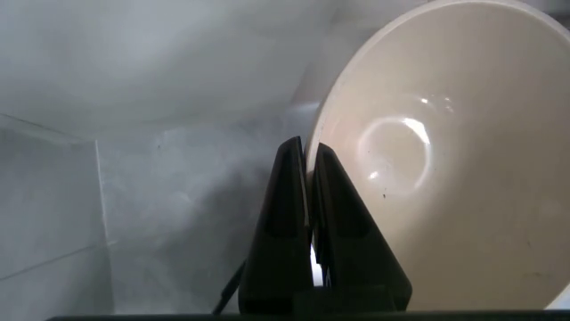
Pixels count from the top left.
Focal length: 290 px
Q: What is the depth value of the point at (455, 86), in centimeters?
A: 15.4 cm
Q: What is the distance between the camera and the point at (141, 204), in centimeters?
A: 65.5 cm
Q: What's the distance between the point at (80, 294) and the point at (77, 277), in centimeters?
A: 3.2 cm
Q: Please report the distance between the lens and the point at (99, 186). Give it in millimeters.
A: 636 mm
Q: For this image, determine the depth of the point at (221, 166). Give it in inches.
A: 27.2 in
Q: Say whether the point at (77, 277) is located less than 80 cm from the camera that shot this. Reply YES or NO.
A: YES
